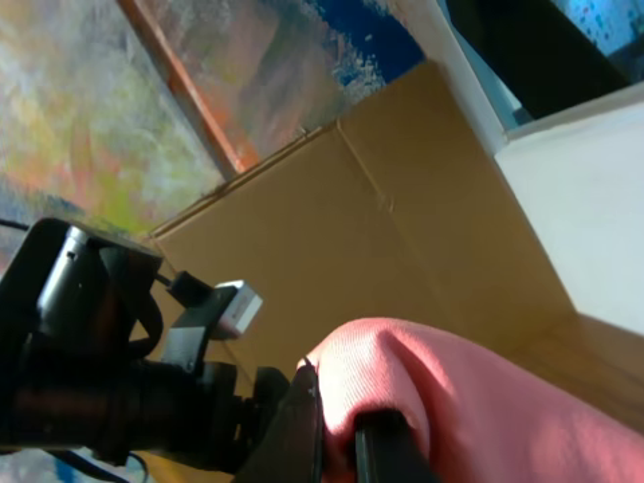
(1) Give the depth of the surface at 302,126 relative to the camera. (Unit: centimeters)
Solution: 79.6 cm.
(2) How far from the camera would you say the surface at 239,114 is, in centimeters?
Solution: 79.3 cm.
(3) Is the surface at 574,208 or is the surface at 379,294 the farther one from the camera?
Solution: The surface at 379,294.
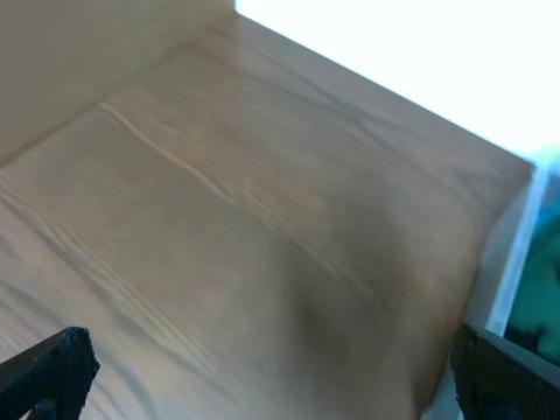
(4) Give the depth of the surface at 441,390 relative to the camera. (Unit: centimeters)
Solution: 40.6 cm.
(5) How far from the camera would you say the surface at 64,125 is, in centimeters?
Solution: 55.3 cm.
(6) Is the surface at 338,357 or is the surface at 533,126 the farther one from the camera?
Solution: The surface at 533,126.
